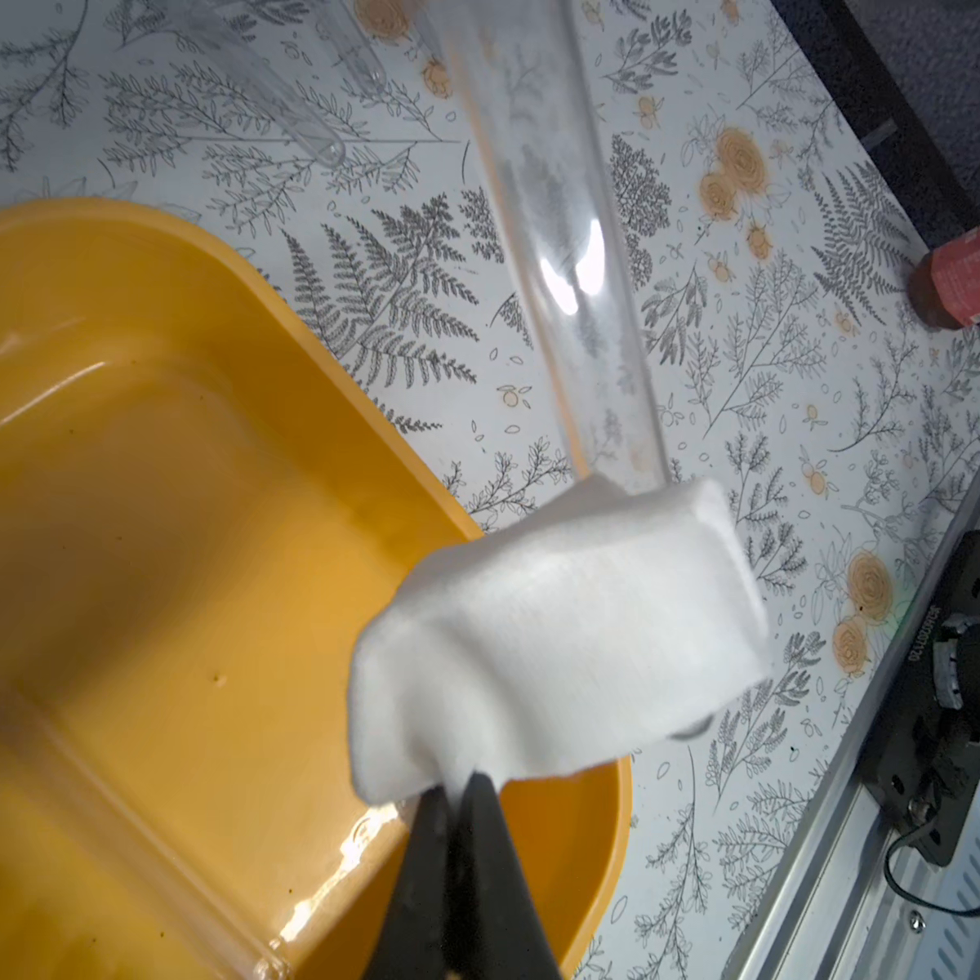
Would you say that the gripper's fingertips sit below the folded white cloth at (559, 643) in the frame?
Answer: yes
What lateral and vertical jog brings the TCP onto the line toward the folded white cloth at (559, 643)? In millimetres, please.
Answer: 17 right, 29 up
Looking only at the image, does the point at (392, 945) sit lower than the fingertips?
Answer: yes
